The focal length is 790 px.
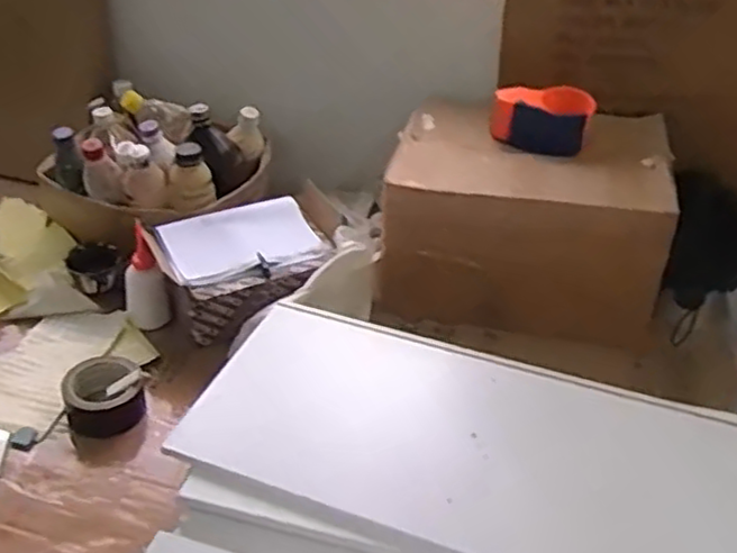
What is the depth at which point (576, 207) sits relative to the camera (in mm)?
1024

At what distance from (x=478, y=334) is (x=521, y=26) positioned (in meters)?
0.45

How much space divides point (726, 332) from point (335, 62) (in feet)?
2.29

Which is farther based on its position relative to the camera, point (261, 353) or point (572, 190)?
point (572, 190)

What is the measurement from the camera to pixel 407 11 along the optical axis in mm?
1153

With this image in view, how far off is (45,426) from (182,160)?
40.4 cm

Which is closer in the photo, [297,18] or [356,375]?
[356,375]

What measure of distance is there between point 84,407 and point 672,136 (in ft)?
3.03

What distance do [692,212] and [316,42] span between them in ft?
1.96

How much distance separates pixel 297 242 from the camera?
1104 millimetres

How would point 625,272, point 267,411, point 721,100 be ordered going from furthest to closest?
point 721,100 → point 625,272 → point 267,411

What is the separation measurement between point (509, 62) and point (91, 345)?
73.3 cm

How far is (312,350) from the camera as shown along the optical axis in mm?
945

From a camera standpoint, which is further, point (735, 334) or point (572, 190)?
point (735, 334)

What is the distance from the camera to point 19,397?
38.76 inches

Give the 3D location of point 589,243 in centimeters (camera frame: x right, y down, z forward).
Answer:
(28.6, -4.3, 103.6)

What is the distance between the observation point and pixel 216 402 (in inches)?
34.70

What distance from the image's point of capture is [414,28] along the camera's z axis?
3.834 ft

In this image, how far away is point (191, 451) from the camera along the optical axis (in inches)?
32.57

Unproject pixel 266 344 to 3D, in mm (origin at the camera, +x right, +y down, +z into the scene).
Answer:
(-124, 83, 956)

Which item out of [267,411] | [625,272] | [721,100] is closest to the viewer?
[267,411]

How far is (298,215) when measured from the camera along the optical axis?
3.775 ft

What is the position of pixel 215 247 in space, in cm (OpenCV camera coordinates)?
(-21.9, -4.1, 111.2)
